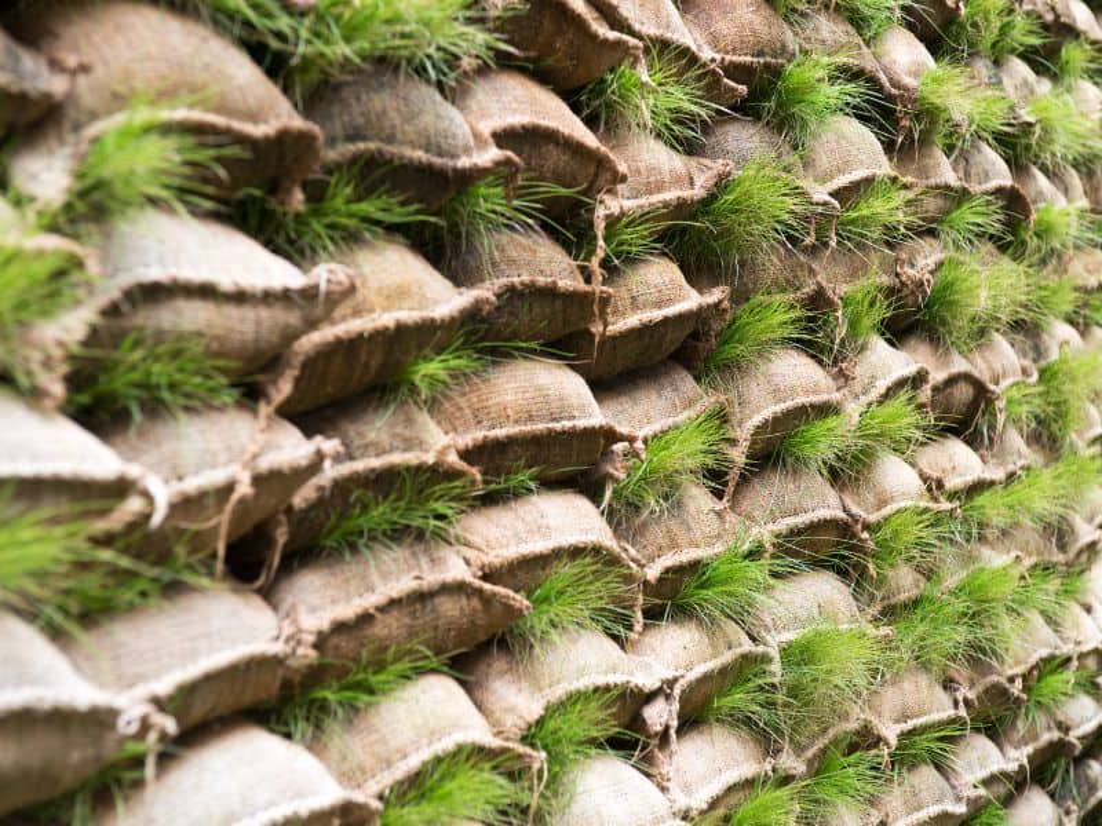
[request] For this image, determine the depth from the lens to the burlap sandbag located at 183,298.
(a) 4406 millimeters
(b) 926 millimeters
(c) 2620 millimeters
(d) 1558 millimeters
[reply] (c) 2620 millimeters
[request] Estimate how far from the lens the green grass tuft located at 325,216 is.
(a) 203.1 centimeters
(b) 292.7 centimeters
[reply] (b) 292.7 centimeters
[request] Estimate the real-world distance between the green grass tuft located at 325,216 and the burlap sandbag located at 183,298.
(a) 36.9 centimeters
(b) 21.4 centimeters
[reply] (a) 36.9 centimeters
